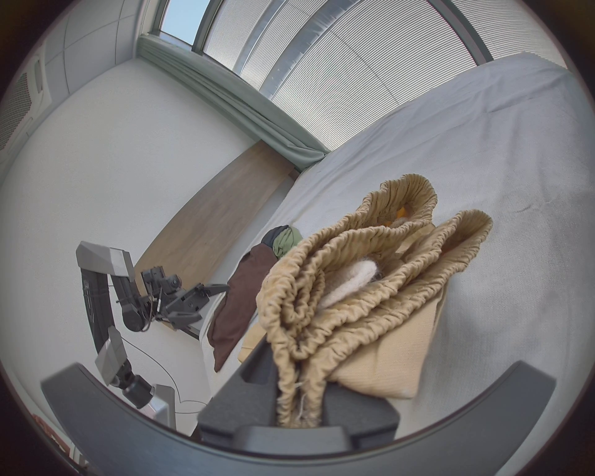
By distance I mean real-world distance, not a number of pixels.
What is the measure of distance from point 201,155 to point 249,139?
451 millimetres

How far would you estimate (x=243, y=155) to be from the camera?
1146 mm

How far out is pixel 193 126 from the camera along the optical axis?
98.8cm

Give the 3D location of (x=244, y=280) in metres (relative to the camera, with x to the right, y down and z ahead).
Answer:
(-0.168, 0.134, 0.497)

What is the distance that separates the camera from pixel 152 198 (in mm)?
768

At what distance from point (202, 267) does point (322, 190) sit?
0.771m

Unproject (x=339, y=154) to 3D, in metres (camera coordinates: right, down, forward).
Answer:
(0.256, -0.502, 0.873)

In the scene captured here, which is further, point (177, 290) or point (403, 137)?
point (403, 137)

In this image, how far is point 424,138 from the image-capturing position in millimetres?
308

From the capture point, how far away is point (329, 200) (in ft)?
1.709

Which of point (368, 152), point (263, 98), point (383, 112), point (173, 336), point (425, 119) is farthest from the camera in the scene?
point (263, 98)

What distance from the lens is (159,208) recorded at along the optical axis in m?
0.782

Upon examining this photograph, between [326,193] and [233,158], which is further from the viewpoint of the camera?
[233,158]

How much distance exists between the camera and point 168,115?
0.872 metres

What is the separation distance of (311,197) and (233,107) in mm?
1103

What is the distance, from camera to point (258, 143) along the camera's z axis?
1.236m

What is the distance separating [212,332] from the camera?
0.467 meters

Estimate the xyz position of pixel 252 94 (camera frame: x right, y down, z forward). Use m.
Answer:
(-0.334, -1.076, 0.924)

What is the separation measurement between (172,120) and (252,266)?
1372 millimetres

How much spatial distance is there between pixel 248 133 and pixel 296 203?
94.5 centimetres

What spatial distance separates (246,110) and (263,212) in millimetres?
826

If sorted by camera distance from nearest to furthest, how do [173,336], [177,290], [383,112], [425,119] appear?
[177,290] < [425,119] < [173,336] < [383,112]

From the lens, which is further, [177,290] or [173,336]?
[173,336]
